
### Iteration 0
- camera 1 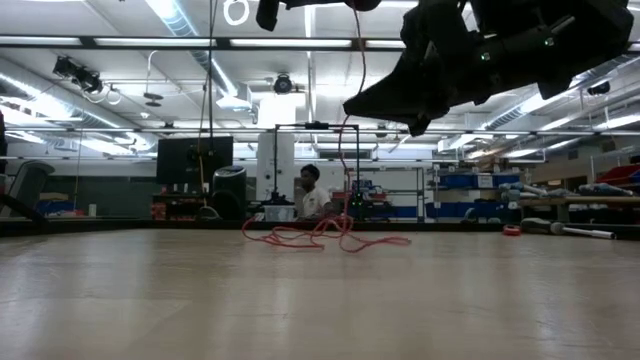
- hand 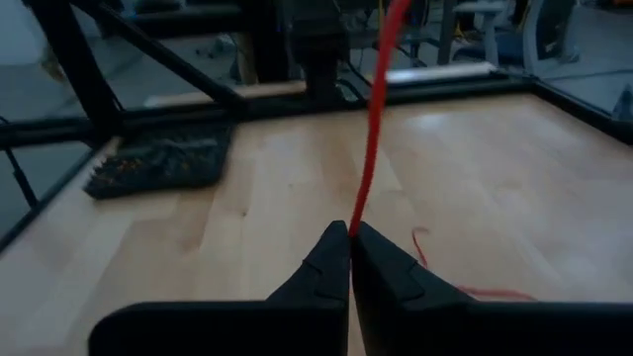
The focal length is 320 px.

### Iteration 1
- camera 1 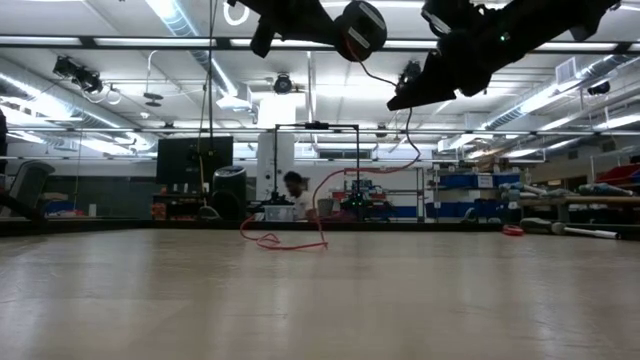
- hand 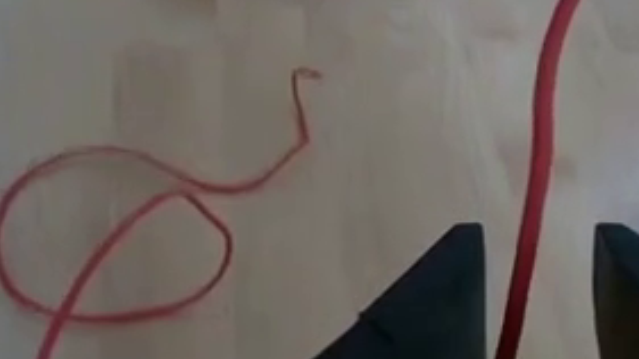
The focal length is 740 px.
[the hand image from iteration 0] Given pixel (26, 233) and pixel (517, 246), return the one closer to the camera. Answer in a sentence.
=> Pixel (517, 246) sits closer.
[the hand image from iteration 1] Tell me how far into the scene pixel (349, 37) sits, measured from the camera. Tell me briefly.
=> Maybe 38.5 cm.
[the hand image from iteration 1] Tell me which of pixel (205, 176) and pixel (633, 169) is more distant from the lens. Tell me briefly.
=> pixel (633, 169)
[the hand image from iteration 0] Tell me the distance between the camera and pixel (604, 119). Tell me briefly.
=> About 43.4 cm.
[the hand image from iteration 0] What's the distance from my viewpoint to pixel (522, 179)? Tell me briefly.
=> Somewhere near 36.6 cm.
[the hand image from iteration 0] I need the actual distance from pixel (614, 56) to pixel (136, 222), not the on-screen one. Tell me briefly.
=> About 446.7 cm.
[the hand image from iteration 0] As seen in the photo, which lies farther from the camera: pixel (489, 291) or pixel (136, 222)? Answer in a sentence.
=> I think pixel (136, 222).
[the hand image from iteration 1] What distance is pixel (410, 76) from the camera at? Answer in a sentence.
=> The camera is 38.0 cm from pixel (410, 76).
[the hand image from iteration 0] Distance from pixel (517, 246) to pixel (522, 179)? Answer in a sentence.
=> The distance is about 11.5 cm.
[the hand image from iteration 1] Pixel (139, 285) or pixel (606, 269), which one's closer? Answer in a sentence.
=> That would be pixel (606, 269).
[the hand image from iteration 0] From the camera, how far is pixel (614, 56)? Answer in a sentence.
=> I'd say 321.1 cm.
